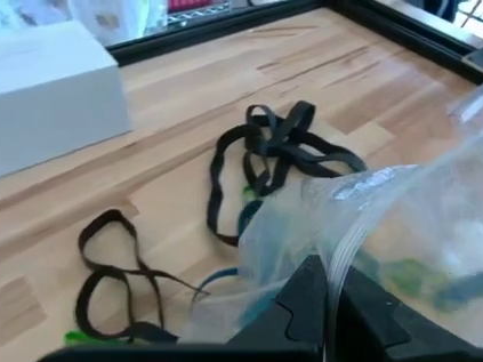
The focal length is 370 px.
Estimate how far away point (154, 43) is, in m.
0.53
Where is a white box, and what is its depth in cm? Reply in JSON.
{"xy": [17, 97], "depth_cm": 31.8}
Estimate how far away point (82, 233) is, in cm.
30.9
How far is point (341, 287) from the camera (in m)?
0.08
